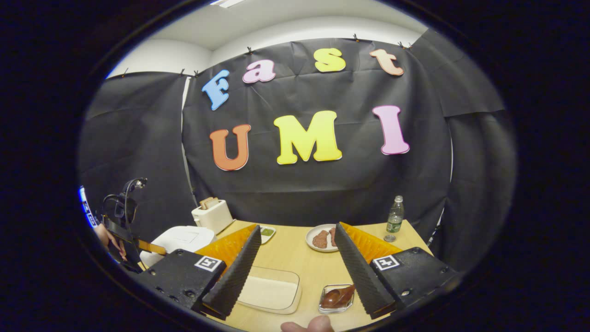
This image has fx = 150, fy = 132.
How far would I have to move to get from the spot at [285, 214] to the spot at [327, 125] in a straight line?
1. 61.6 centimeters
2. 95.3 centimeters
1.
What distance is the spot at [285, 214] from the camera at?
1. 82.0 centimeters
2. 50.5 centimeters
1.
Camera-wise, the spot at [273, 269] or the spot at [327, 125], which is closer?
1. the spot at [327, 125]
2. the spot at [273, 269]
2.
